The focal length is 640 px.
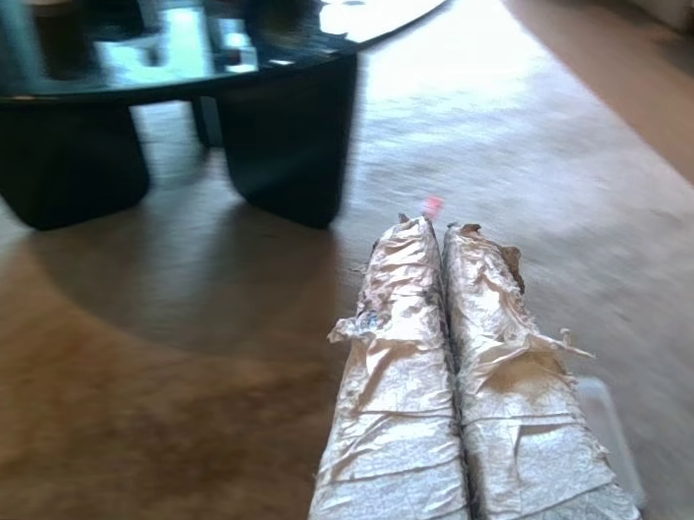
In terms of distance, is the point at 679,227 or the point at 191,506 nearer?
the point at 191,506

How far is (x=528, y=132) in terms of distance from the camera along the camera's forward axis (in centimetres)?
136.6

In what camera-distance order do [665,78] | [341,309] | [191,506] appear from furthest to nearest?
1. [665,78]
2. [341,309]
3. [191,506]

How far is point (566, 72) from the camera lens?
1.572 metres

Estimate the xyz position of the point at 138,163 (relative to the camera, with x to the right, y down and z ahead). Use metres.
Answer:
(-0.374, -0.172, 1.161)

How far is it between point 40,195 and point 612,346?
0.972 metres

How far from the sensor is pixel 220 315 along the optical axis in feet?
3.283

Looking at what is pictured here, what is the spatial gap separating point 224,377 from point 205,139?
625mm

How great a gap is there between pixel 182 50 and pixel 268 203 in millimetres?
501

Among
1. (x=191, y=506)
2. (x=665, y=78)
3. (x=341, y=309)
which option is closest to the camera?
(x=191, y=506)

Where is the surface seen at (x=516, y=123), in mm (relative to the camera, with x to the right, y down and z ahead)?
(375, -303, 1394)

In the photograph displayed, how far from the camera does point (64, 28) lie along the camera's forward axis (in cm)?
73.6

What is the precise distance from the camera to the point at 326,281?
3.439 ft

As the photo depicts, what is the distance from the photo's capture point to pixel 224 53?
0.679 meters

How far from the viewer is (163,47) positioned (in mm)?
694

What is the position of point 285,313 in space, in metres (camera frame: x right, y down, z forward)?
(-0.096, 0.085, 0.999)

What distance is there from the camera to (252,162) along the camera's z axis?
3.691 feet

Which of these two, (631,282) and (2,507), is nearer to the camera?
(2,507)

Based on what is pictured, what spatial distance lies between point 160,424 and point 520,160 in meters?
0.858

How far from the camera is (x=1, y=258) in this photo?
43.88 inches

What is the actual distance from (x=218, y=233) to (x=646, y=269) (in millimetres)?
749

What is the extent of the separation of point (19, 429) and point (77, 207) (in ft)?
1.440

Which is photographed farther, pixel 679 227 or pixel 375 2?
pixel 679 227
